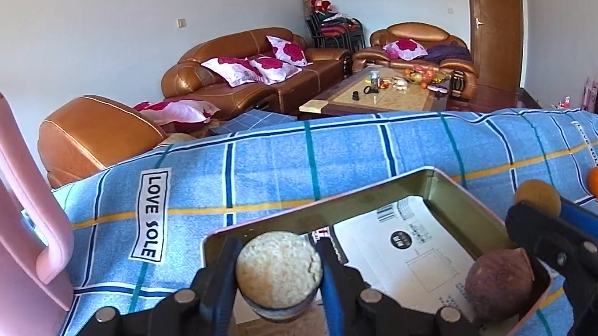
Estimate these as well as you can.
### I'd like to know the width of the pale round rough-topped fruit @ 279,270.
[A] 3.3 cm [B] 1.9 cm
A

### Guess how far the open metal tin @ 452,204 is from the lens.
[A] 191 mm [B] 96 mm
A

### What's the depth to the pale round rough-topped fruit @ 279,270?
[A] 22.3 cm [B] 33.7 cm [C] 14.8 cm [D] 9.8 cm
D

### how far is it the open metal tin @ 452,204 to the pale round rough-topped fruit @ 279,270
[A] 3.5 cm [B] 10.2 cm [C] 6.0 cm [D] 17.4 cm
D

